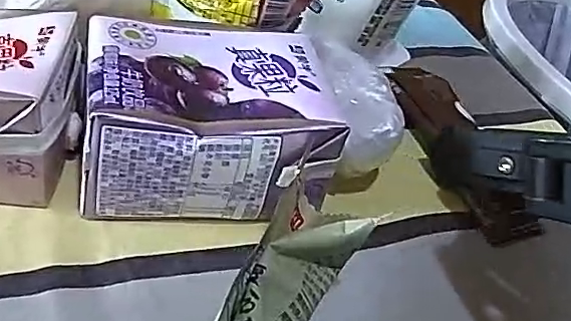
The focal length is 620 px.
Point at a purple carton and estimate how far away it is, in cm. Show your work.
Location: (202, 121)
Edge pixels: (87, 116), (348, 129)
Apparent size = √((348 - 87)² + (129 - 116)²) = 261 px
True size ≈ 6.8 cm
Depth = focal length × true size / apparent size = 620 × 6.8 / 261 = 16.2 cm
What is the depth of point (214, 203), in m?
0.17
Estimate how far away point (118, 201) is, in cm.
16.4
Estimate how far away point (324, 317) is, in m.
0.16
